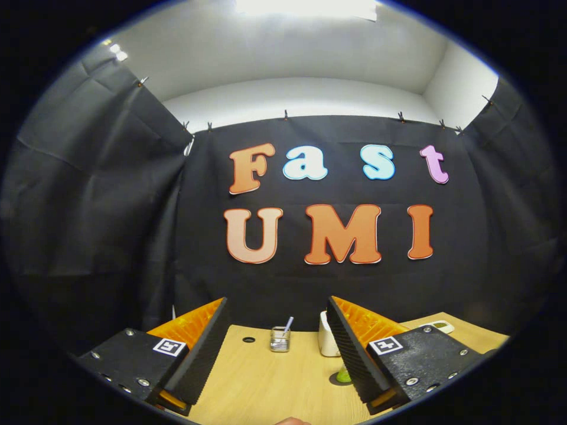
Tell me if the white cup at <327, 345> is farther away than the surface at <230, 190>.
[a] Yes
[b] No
b
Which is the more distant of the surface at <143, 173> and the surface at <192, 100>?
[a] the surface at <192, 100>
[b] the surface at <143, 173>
a
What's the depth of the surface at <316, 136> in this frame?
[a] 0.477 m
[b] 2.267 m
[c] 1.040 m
c
